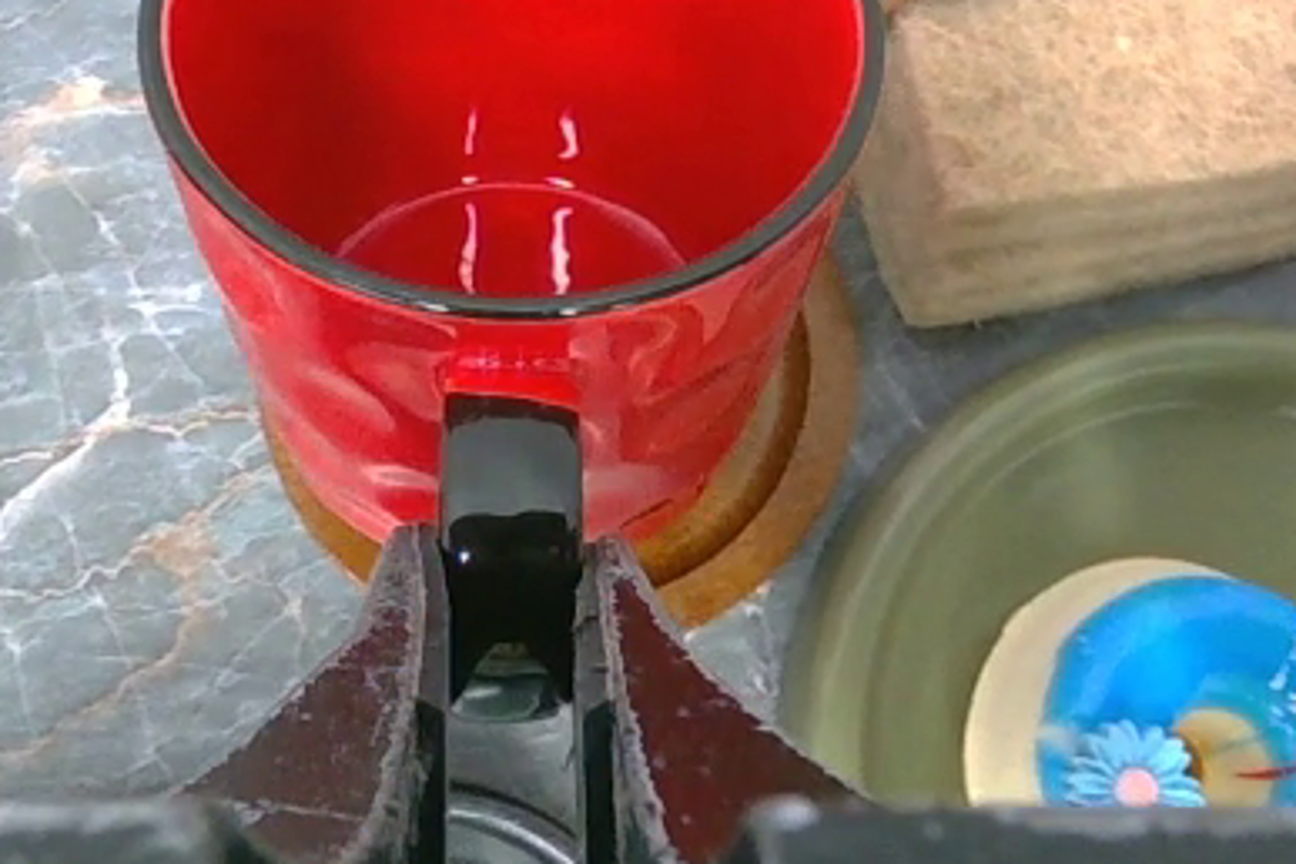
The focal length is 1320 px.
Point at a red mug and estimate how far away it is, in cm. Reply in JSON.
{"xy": [510, 45], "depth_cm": 19.6}
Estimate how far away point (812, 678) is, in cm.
22.8
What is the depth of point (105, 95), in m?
0.258
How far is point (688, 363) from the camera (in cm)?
14.9
